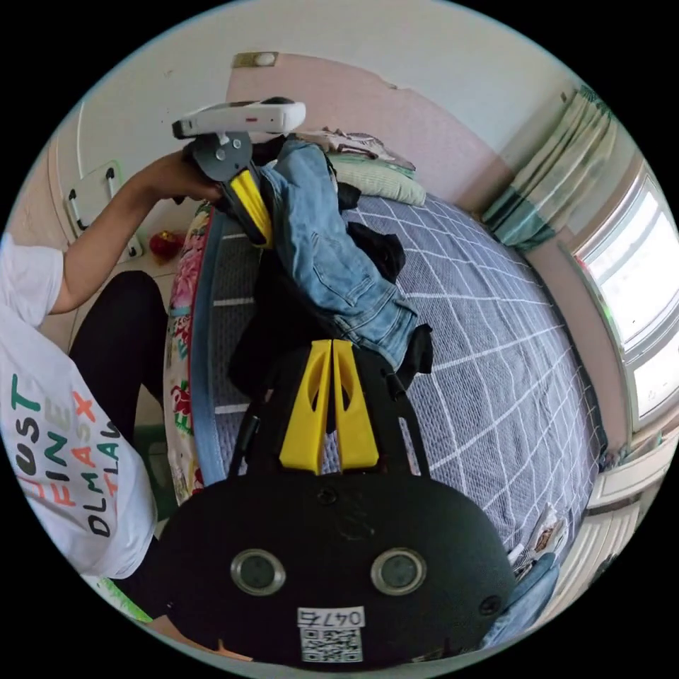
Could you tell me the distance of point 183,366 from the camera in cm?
26.4

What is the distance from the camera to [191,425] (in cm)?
23.3

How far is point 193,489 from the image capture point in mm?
198

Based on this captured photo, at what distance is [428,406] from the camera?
36.9cm

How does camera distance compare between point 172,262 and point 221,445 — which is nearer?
point 221,445

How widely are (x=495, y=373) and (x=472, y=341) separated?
0.398 ft

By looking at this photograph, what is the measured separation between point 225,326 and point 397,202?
0.892 meters

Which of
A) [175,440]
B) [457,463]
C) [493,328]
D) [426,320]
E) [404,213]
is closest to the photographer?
[175,440]

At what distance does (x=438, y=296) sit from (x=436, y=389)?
27.2 cm

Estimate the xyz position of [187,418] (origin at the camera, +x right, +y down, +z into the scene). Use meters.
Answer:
(-0.233, 0.116, 0.235)

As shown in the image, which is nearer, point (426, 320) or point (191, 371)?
point (191, 371)

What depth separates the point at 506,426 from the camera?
0.413 m

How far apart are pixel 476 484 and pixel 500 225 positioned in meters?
1.727

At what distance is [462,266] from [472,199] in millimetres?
1127

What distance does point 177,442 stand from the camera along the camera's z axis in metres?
0.223

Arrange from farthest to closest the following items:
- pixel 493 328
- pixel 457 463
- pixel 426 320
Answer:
1. pixel 493 328
2. pixel 426 320
3. pixel 457 463

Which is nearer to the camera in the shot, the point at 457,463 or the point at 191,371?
the point at 191,371

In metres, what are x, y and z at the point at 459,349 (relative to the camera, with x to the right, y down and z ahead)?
(0.306, 0.020, 0.461)

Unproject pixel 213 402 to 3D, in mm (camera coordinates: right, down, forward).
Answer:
(-192, 90, 255)

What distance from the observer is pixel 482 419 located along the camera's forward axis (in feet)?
1.299

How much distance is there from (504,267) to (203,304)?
1.421m

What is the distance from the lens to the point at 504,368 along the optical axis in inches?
19.57

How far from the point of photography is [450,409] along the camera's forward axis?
1.249 ft
